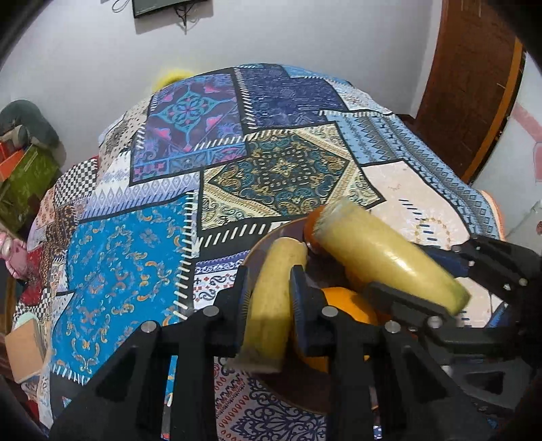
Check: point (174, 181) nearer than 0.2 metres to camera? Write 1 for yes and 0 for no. 0
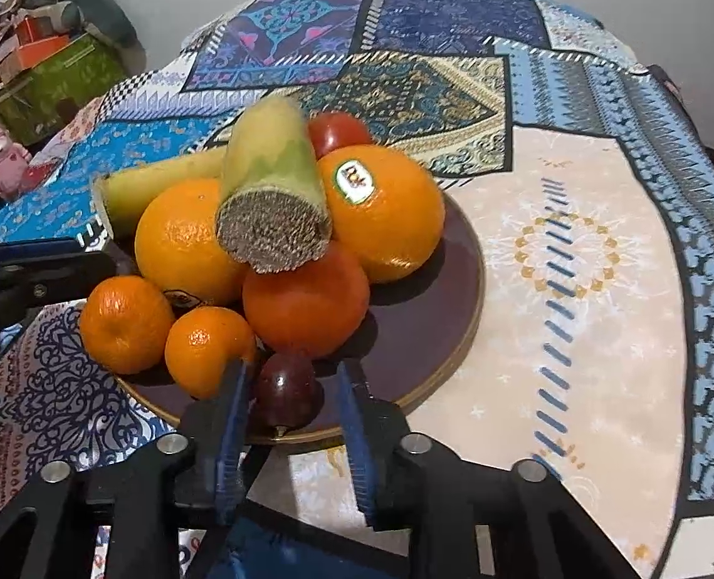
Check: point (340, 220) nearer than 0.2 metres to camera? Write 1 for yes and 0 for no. 1
